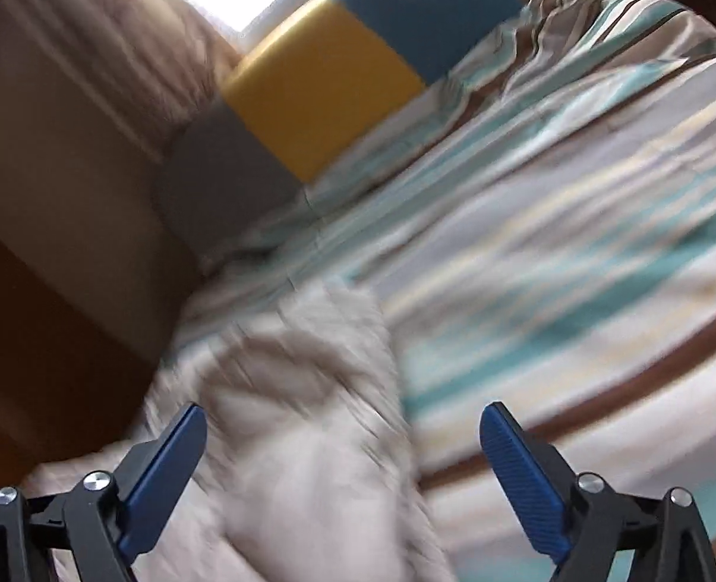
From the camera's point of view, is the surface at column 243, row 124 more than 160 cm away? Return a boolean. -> false
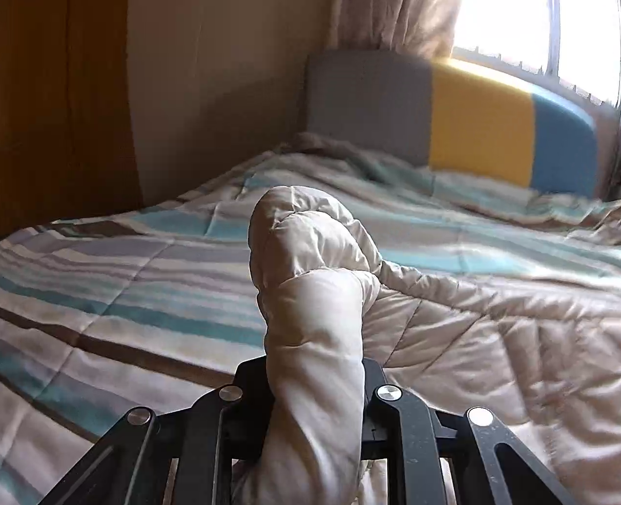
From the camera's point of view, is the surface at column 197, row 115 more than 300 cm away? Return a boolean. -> false
